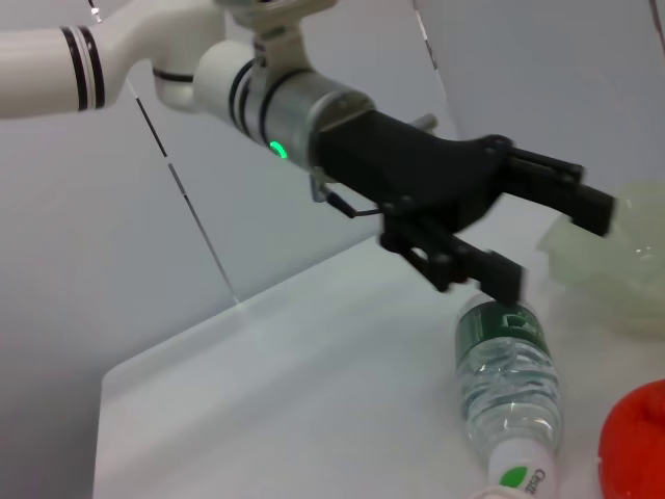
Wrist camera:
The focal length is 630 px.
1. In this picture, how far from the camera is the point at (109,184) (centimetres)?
82.4 centimetres
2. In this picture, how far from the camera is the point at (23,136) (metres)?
0.782 metres
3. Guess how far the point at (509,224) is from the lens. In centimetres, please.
76.4 centimetres
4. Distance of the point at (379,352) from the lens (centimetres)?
57.8 centimetres
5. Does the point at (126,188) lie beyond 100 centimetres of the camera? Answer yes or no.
no
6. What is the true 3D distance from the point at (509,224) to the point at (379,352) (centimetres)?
28.1 centimetres
